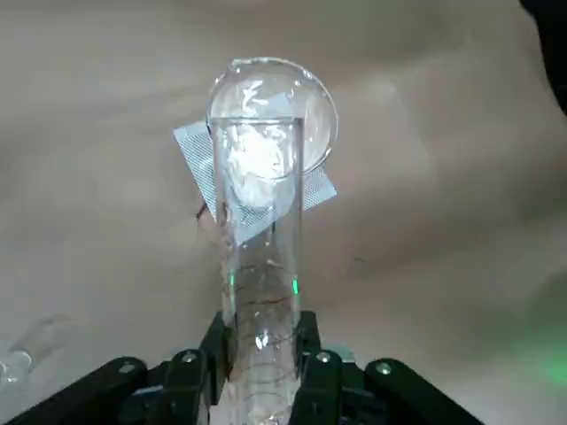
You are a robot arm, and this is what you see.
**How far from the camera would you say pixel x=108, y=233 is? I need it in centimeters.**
43.3 centimeters

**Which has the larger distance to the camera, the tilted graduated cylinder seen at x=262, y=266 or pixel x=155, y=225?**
Pixel x=155, y=225

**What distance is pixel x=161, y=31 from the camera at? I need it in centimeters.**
50.2 centimeters

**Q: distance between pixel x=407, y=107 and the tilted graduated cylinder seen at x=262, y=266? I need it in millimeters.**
511 millimeters

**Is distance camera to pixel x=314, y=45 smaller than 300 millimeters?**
No

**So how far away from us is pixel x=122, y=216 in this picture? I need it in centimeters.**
44.0 centimeters

